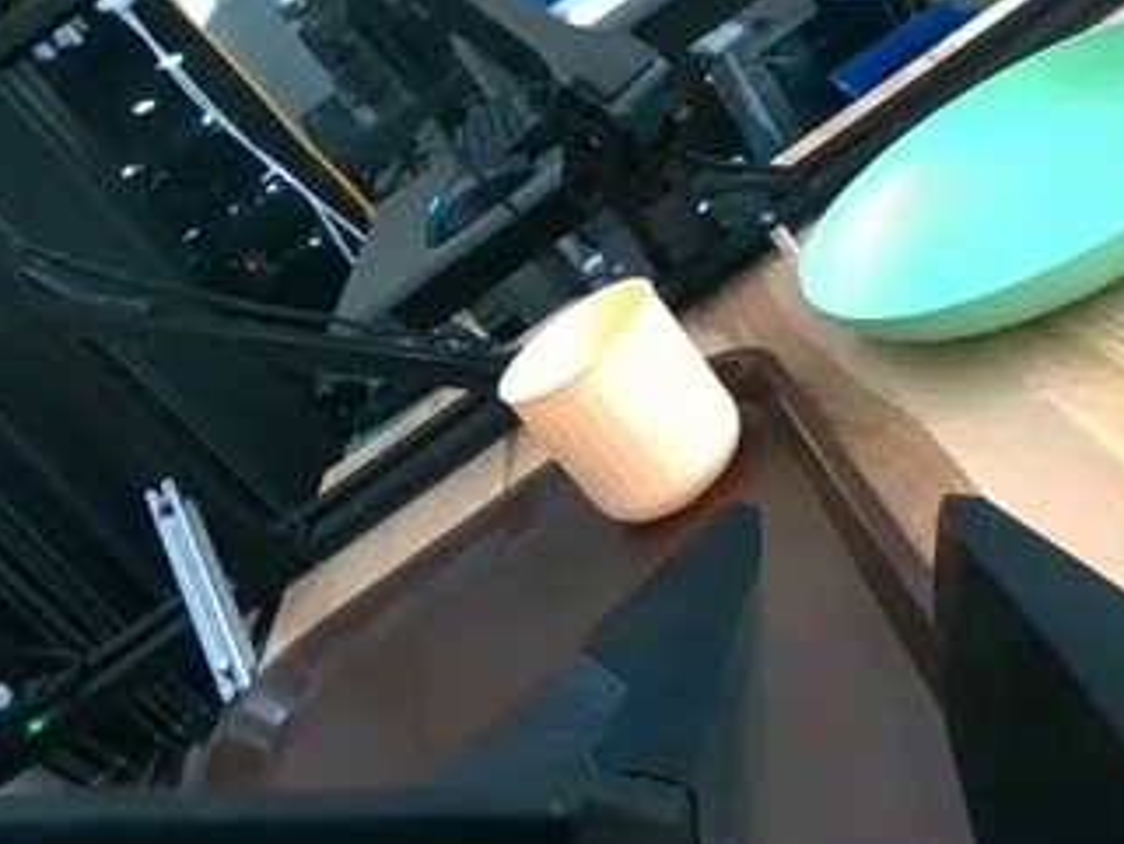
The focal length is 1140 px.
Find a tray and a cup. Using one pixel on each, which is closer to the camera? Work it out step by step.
Tray: at (369, 702), depth ≈ 56.7 cm
Cup: at (611, 386), depth ≈ 50.1 cm
Depths: 50.1 < 56.7
Answer: cup
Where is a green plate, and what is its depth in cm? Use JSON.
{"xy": [1059, 173], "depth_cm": 59.5}
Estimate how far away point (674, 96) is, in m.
0.74
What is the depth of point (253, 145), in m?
3.41
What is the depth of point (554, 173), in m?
1.08
